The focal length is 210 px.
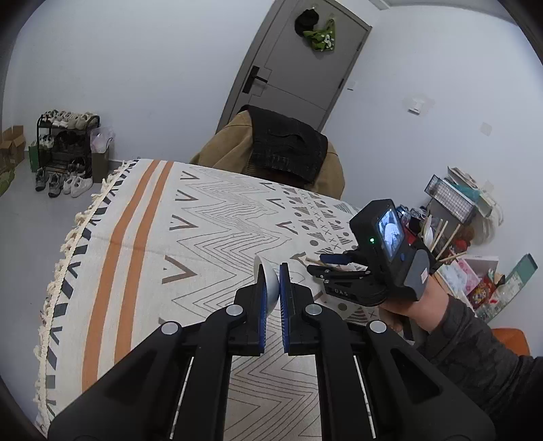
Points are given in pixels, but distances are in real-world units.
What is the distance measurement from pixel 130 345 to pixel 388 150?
1423 mm

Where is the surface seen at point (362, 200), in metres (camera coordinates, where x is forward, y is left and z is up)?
(1.291, -0.605, 0.113)

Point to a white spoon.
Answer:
(267, 285)

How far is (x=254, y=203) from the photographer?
1.409 feet

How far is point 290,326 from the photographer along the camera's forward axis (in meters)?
0.070

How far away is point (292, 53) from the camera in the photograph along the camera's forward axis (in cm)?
126.6

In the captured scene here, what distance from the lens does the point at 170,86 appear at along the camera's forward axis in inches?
46.90

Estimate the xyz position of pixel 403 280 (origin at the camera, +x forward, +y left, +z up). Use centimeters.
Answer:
(18.3, -14.1, -6.8)

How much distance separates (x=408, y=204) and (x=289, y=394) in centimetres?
113.3

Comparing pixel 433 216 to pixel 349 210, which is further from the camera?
pixel 433 216

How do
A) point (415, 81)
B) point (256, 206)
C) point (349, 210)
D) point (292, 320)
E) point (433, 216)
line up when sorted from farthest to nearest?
point (415, 81) → point (433, 216) → point (349, 210) → point (256, 206) → point (292, 320)

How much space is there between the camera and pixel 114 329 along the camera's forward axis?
13.9cm

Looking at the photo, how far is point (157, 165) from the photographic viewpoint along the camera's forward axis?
0.407 m

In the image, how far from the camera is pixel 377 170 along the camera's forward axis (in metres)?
1.196

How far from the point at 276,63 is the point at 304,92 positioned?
1.172ft

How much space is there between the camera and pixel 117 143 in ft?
4.251

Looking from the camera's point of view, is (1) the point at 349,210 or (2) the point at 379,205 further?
(1) the point at 349,210

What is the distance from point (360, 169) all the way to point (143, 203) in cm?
137.1
